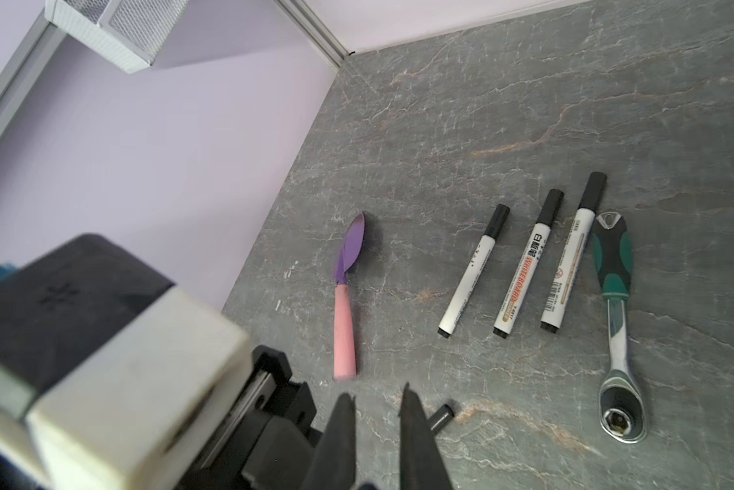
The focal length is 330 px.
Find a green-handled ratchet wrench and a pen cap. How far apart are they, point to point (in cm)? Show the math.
Green-handled ratchet wrench: pixel (621, 397), depth ≈ 21.9 cm
Pen cap: pixel (592, 195), depth ≈ 28.7 cm
Offset across the image ≈ 13.4 cm
Depth offset = 28.7 - 21.9 = 6.8 cm
Straight-line distance = √(offset across the image² + depth offset²) = √(13.4² + 6.8²) = 15.0 cm
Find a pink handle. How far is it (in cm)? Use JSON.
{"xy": [345, 356], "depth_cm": 37.6}
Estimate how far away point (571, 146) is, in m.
0.321
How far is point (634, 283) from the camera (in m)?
0.251
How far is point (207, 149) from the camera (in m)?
0.589
